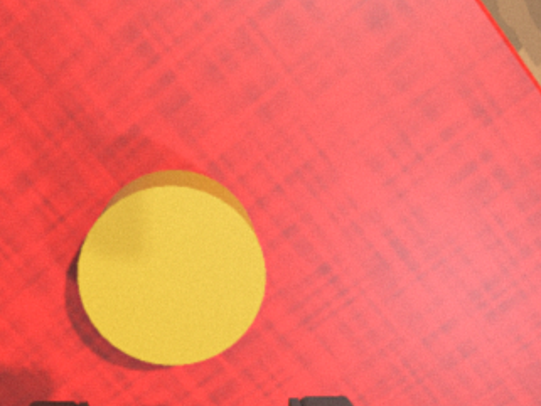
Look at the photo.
Estimate the camera's range to the cylinder at 172,268.
A) 17 cm
B) 10 cm
A
i need the depth for pixel 496,113
A) 9 cm
B) 20 cm
C) 13 cm
D) 6 cm
B
The cylinder at 172,268 to pixel 283,299, how far?
A) 3 cm
B) 1 cm
C) 2 cm
D) 5 cm
D
distance camera pixel 283,299
A) 21 cm
B) 33 cm
A
